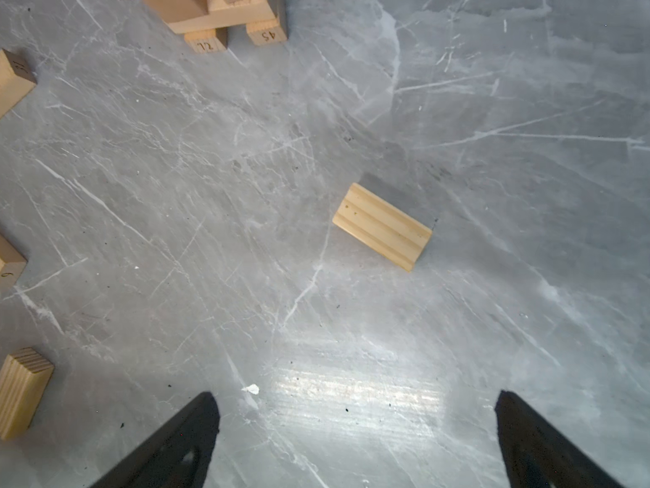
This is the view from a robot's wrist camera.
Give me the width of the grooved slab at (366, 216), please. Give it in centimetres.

2.9 cm

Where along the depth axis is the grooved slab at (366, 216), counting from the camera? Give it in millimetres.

184 mm

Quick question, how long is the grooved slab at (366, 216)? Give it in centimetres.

5.9 cm

